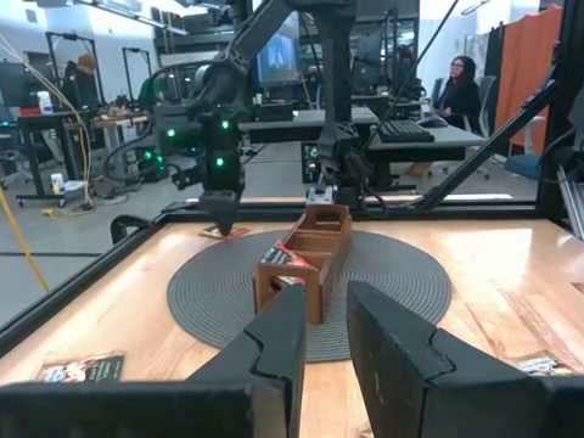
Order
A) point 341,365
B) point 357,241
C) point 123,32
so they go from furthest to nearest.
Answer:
point 123,32, point 357,241, point 341,365

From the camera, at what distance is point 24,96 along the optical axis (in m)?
3.687

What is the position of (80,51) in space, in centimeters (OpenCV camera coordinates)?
(-229.7, -182.0, 423.4)

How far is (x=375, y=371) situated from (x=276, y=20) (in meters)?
0.627

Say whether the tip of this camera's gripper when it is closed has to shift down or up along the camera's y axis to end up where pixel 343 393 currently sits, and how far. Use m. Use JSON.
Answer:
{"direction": "down", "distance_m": 0.128}

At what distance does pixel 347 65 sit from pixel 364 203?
0.830 feet

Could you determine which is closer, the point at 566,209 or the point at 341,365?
the point at 341,365

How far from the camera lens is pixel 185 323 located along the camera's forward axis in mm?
444

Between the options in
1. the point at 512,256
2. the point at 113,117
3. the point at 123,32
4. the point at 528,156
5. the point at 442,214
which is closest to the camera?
the point at 512,256

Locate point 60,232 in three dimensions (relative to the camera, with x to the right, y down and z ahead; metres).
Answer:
(-2.021, 0.122, 3.381)

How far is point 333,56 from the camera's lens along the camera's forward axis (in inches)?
26.24

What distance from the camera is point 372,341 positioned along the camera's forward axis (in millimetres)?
80

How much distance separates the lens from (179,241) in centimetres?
69.4

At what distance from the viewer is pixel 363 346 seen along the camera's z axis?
0.284 ft

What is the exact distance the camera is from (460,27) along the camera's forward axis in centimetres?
445.6

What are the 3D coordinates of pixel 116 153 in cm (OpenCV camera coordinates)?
(-202.7, -75.0, 450.0)

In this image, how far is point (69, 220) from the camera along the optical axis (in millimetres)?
3666

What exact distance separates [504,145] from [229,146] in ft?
1.602

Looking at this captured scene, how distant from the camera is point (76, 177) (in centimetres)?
430.7

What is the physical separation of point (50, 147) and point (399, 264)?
4.688 meters

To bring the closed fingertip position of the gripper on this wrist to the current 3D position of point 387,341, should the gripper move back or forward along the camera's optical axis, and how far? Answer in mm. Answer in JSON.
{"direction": "back", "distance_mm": 38}

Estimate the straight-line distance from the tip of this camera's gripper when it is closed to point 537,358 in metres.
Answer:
0.347

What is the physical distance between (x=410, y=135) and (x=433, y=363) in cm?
126.3

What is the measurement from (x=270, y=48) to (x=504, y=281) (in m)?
1.063

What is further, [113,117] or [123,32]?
[123,32]

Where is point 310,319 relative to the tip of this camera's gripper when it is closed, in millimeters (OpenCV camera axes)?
(12, 90, 323)

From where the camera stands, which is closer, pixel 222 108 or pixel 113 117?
pixel 222 108
